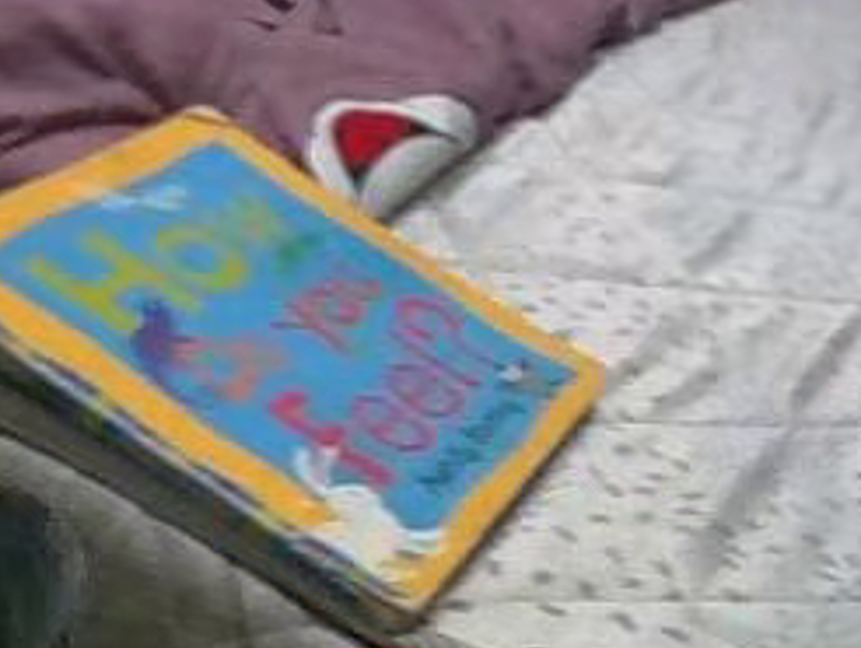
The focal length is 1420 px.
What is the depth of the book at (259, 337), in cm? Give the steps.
Physical size ~ 18.5 cm
Opposite edges: (30, 186), (511, 505)
Size in pixels = sqrt((511 - 30)**2 + (505 - 186)**2) = 577 px
Depth = focal length * physical size / size in pixels = 1420 * 18.5 / 577 = 45.5 cm
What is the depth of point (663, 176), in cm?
69.7
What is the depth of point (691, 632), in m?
0.427
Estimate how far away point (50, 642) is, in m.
0.091
